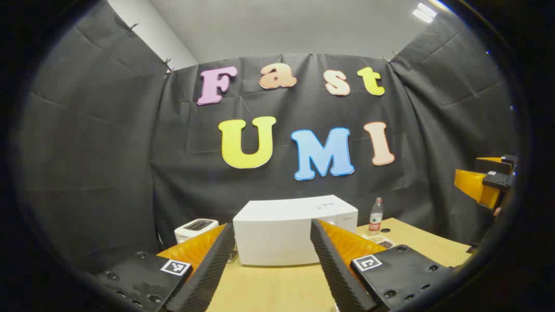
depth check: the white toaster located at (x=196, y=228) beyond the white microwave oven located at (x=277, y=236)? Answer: Yep
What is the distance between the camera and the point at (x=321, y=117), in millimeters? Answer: 1003mm from the camera.
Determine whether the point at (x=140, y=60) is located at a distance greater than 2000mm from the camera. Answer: Nope
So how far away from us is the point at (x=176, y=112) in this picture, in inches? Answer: 39.4in from the camera.
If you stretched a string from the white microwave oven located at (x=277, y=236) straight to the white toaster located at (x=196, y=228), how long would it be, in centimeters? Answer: Best guess: 36.3cm.
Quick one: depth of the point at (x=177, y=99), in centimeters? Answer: About 102.9cm from the camera.
